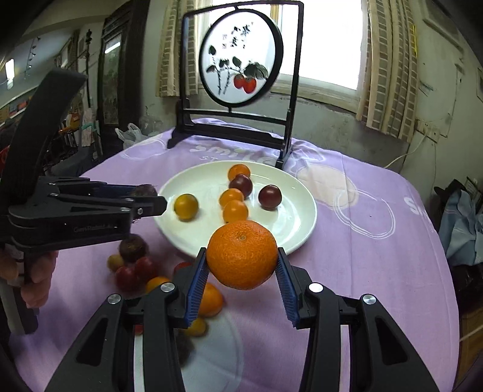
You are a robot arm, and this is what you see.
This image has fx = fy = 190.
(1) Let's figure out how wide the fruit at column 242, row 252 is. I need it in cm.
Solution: Maybe 4.3 cm.
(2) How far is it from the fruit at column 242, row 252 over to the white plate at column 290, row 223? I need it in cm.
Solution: They're about 19.7 cm apart.
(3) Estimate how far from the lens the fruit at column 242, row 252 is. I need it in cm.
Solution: Approximately 10.1 cm.
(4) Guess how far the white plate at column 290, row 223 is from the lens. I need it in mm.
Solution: 283 mm.
